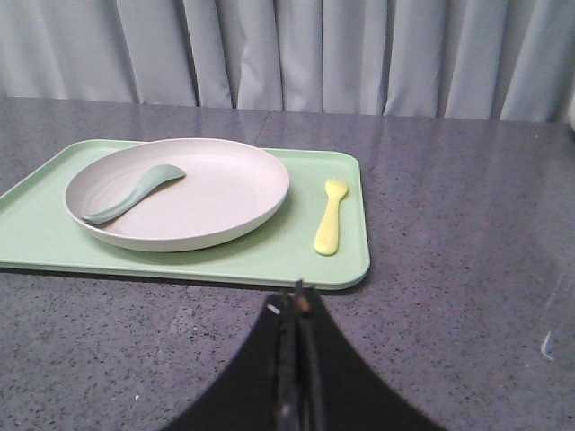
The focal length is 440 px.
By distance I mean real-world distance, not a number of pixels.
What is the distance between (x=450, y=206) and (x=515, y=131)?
29.5cm

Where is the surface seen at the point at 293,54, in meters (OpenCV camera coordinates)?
(0.014, -0.247, 0.725)

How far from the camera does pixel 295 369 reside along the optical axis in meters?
0.09

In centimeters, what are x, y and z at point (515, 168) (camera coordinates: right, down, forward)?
(29.7, -4.7, 57.4)

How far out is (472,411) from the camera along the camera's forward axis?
10.63 inches

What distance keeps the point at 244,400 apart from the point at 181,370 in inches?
9.68

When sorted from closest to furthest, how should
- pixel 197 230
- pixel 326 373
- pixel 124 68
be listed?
pixel 326 373 < pixel 197 230 < pixel 124 68

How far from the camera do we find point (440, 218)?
0.46 meters

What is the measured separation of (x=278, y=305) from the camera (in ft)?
0.34

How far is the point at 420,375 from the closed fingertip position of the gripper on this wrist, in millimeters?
211

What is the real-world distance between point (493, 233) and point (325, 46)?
1.358 feet

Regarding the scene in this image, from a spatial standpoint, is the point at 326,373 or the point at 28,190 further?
the point at 28,190

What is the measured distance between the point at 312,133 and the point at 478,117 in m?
0.29

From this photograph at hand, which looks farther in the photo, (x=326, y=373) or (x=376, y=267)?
(x=376, y=267)

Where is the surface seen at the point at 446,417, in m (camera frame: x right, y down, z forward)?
(0.097, 0.127, 0.266)

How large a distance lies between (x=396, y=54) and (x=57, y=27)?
560mm

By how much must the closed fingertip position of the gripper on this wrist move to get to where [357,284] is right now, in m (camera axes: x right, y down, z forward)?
(0.058, 0.034, 0.255)

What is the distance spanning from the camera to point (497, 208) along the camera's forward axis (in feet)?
1.58

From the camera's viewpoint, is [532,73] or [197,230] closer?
[197,230]

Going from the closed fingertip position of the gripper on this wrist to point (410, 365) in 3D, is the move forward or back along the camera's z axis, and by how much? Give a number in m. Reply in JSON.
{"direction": "forward", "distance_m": 0.183}

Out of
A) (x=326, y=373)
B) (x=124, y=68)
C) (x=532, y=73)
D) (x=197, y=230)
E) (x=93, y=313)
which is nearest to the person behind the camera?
(x=326, y=373)

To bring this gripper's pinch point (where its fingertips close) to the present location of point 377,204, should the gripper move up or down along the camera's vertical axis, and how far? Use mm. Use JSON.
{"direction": "up", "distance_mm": 33}

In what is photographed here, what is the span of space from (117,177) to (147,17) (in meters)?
0.34

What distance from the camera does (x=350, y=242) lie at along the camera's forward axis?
1.371ft

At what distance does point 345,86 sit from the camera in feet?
2.42

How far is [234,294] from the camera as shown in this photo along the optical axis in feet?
1.18

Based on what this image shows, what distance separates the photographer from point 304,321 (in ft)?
0.31
